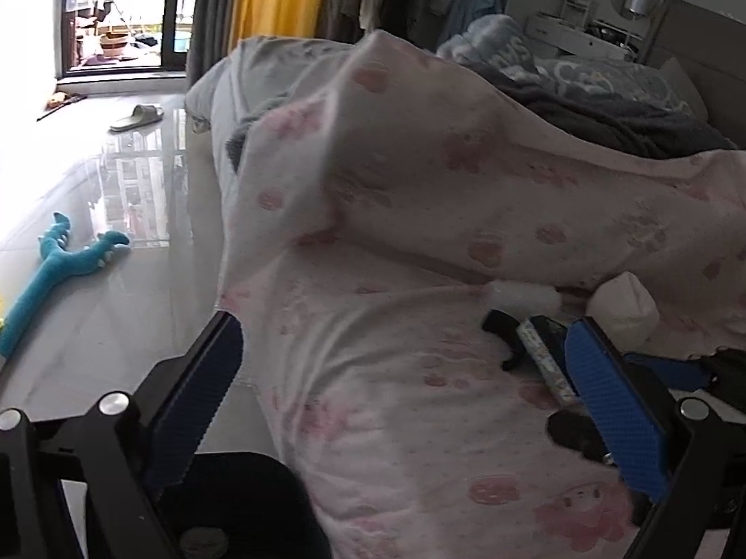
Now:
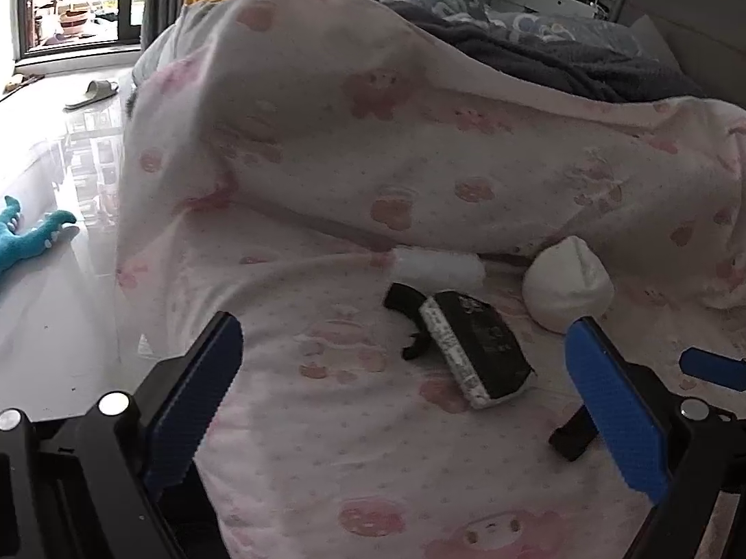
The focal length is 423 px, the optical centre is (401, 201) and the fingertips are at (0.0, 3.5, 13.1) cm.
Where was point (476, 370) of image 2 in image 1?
[564, 375]
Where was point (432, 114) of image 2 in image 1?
[512, 167]
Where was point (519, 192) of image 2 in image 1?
[585, 235]
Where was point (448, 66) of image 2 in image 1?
[526, 127]
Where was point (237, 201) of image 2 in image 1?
[342, 237]
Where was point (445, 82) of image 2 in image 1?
[522, 140]
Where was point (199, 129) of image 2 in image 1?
[323, 175]
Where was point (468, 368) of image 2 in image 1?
[559, 373]
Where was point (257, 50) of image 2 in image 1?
[374, 109]
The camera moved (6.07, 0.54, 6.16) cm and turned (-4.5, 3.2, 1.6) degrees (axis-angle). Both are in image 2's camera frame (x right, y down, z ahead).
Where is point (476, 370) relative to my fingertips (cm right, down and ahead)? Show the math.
Same point in image 1: (564, 375)
Lens distortion: too large to triangulate
Depth by eye ≈ 21.1 cm
Right of the camera ≈ 4.0 cm
Down from the camera ≈ 9.0 cm
Offset = (right, down, depth) − fingertips = (4.0, 9.0, 21.1) − (0.0, 3.5, 13.1) = (4.0, 5.5, 8.0) cm
If I closed now, would that point be between the fingertips? no
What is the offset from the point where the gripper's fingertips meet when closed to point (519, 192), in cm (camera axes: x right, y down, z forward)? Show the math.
Same point in image 1: (585, 235)
Lens distortion: too large to triangulate
Depth by eye ≈ 31.6 cm
Right of the camera ≈ 9.0 cm
Down from the camera ≈ -0.7 cm
Offset = (right, down, depth) − fingertips = (9.0, -0.7, 31.6) − (0.0, 3.5, 13.1) = (9.0, -4.2, 18.5) cm
If I closed now, would that point be between the fingertips? no
